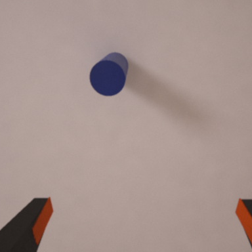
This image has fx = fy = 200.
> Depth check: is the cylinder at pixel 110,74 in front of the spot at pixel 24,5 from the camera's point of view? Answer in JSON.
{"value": true}
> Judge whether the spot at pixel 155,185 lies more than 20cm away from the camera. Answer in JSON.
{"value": true}
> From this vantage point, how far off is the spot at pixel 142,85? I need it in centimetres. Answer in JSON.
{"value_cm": 26.1}
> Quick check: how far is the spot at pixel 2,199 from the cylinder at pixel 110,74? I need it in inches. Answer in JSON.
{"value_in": 12.0}
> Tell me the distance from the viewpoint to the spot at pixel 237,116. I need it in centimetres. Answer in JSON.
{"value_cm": 27.2}
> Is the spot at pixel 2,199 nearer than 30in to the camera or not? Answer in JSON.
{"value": true}
